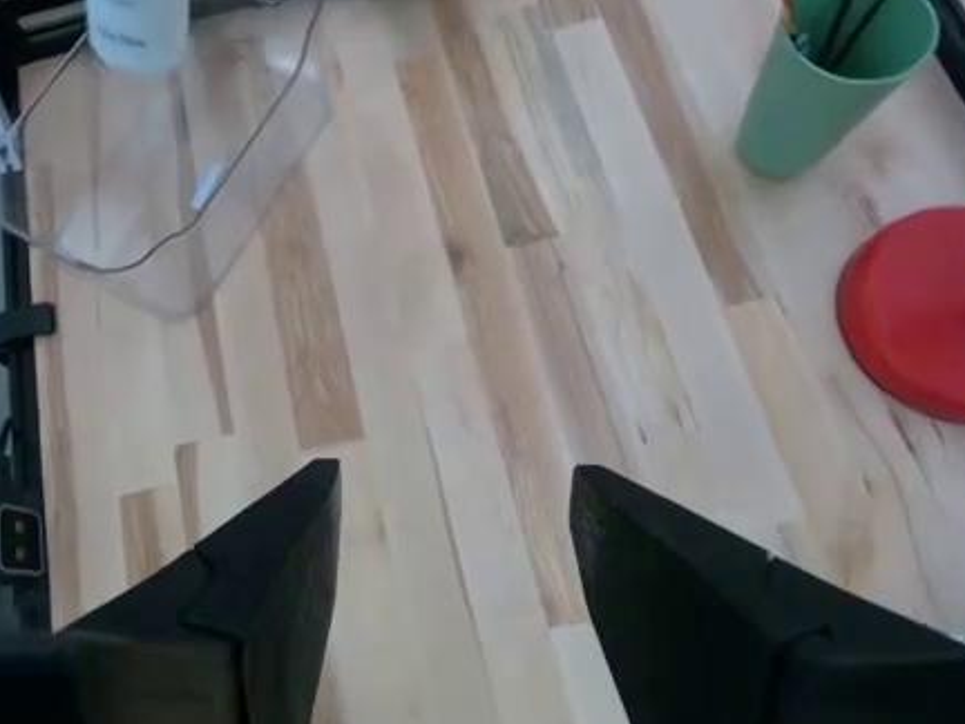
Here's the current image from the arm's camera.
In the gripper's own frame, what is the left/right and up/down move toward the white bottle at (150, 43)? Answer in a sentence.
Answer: In the gripper's own frame, pointing the fingers straight at the white bottle at (150, 43) calls for a shift of 135 millimetres left and 81 millimetres up.
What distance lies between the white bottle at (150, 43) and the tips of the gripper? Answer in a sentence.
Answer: The distance from the fingertips to the white bottle at (150, 43) is 345 millimetres.
